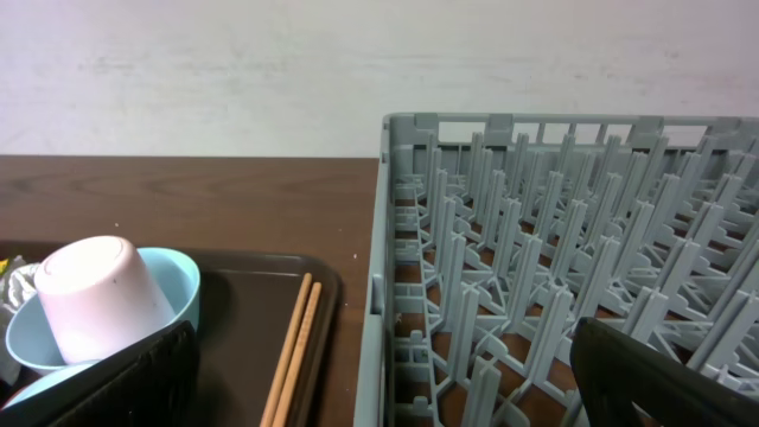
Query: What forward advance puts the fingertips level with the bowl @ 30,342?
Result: 12.6 cm
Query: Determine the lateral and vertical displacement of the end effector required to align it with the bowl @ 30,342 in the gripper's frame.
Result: left 23.6 cm / down 11.7 cm
